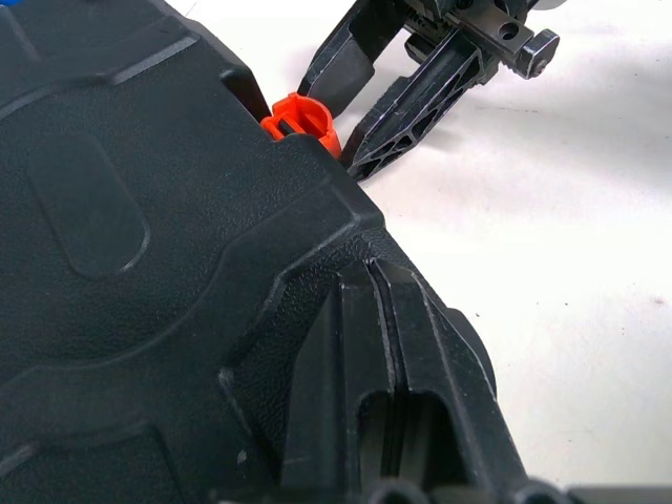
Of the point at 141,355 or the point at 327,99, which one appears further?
the point at 327,99

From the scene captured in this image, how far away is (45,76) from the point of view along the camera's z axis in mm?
139

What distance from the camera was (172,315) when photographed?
0.327 ft

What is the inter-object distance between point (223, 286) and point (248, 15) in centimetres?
19.9

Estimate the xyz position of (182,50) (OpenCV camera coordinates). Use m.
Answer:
(-0.051, -0.069, 0.139)

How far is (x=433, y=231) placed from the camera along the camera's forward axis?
0.16 m

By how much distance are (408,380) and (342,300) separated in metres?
0.02

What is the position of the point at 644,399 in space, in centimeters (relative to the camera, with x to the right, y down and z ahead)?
(10.1, 4.7, 13.3)

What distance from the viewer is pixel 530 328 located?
0.14 m

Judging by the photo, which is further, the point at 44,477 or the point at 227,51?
the point at 227,51

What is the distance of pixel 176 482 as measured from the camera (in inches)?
3.32

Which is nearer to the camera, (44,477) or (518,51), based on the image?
(44,477)

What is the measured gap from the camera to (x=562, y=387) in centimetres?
13.5

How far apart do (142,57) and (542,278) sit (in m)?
0.16

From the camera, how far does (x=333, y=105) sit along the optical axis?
0.18 metres

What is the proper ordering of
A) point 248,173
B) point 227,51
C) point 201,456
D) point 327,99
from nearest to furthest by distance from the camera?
point 201,456 < point 248,173 < point 227,51 < point 327,99

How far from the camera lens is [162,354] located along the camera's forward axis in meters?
0.10

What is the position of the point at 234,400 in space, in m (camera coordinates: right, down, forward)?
(-0.021, 0.032, 0.090)

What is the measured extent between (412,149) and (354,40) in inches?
2.00

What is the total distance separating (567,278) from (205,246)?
0.13 metres

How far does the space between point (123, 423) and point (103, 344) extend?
0.02 metres

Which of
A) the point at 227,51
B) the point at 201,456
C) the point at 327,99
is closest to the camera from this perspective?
the point at 201,456

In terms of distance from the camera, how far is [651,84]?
193mm
